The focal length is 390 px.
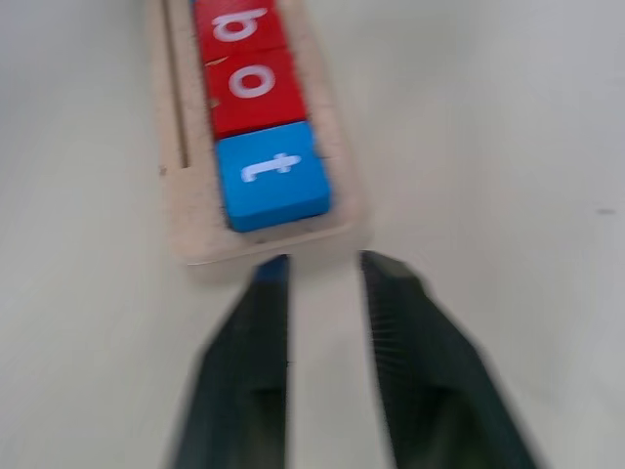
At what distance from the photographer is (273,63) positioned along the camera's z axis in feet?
0.433

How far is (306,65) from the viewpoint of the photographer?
142 mm

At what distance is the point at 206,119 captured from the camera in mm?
133

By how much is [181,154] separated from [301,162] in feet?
0.141

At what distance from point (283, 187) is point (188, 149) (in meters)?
0.039

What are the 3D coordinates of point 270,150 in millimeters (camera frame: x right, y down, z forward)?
(-11, -26, 119)

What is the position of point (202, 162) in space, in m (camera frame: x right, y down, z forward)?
(-0.035, -0.024, 0.127)

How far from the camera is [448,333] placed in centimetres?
6.7

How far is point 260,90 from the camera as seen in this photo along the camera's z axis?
0.127 m

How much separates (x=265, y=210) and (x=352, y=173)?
37 millimetres

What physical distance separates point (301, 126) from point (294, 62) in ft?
0.111

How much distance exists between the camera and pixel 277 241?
0.119 metres

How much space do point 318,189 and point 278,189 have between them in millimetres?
12

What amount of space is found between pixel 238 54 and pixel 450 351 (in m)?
0.118

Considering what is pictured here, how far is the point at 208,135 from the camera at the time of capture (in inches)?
5.14

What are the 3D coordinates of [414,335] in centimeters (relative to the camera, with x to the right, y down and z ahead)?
(1.9, 1.8, 6.7)

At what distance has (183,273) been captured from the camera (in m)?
0.130

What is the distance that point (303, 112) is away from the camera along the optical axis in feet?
0.409
